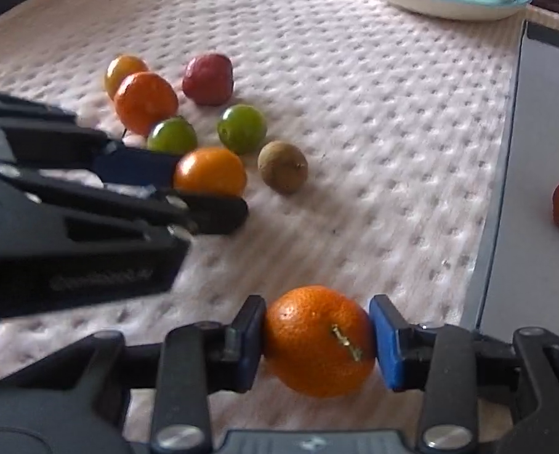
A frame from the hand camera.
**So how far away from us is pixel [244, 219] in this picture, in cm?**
It's about 20.2 centimetres away.

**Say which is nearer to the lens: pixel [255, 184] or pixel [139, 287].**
I'd say pixel [139, 287].

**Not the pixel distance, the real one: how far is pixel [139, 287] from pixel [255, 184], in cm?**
I'd say 11.5 centimetres.

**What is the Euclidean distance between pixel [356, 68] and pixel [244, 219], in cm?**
17.7 centimetres or so.

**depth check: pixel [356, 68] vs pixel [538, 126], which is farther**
Looks like pixel [356, 68].

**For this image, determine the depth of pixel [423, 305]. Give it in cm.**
Looks like 18.3 centimetres.

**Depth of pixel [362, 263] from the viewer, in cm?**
20.0 centimetres from the camera.

